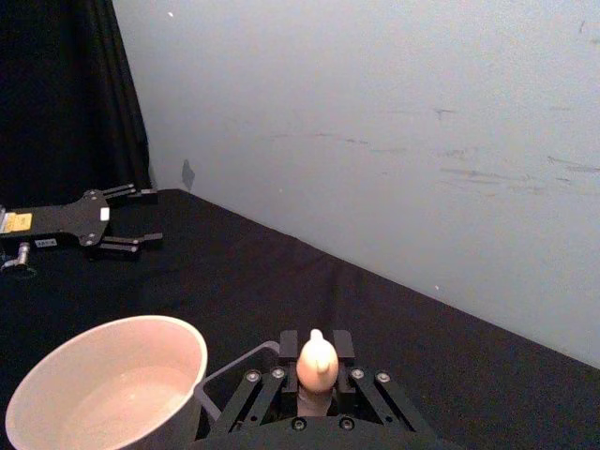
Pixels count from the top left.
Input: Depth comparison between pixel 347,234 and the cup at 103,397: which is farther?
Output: Pixel 347,234
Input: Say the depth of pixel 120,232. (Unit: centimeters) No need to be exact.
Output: 69 centimeters
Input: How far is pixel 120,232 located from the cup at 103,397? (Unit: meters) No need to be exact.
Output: 0.44 meters
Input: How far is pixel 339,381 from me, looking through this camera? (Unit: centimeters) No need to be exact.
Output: 14 centimeters
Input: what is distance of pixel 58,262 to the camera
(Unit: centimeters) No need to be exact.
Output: 59 centimeters
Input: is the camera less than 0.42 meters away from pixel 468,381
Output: Yes
